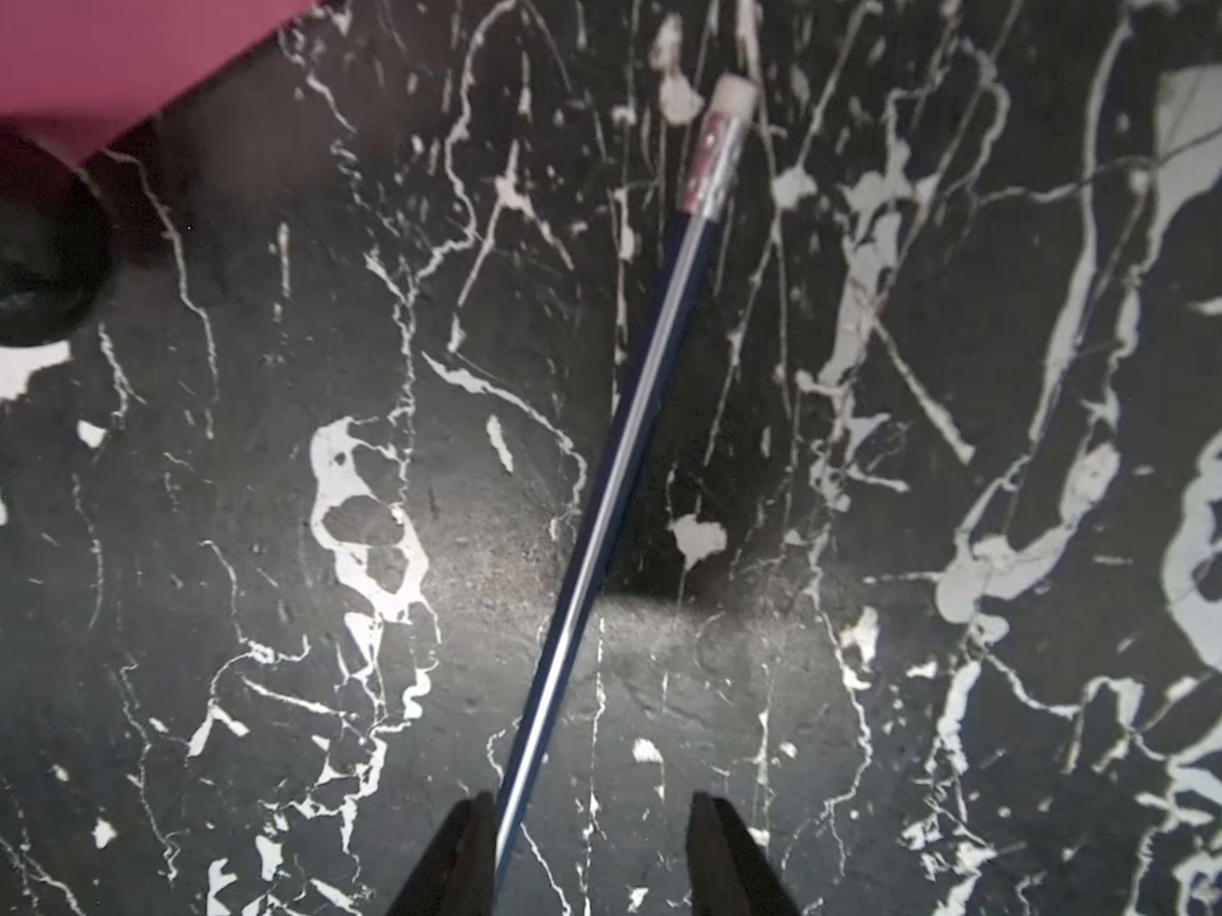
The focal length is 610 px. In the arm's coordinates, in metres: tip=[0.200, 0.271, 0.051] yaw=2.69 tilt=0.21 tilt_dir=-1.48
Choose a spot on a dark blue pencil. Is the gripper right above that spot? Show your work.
Dark blue pencil: pixel (621, 461)
Where the gripper would land: (618, 674)
Offset right in the image ≈ 0.001 m
Offset up in the image ≈ 0.047 m
Image right, in the arm's axes = (cos(yaw), sin(yaw)) = (cos(2.69), sin(2.69)) = (-0.900, 0.436)
Image up, in the arm's axes = (-sin(yaw), cos(yaw)) = (-0.436, -0.900)
Move = offset right × image right + offset up × image up = 0.001 × (-0.900, 0.436) + 0.047 × (-0.436, -0.900) = (-0.021, -0.042) m
Target = tip + move = (0.200, 0.271) + (-0.021, -0.042) = (0.179, 0.229) m
Length of the move = √((-0.021)² + (-0.042)²) = 0.047 m
Lined up (within 0.02 m)? 0.047 ≥ 0.02, so no
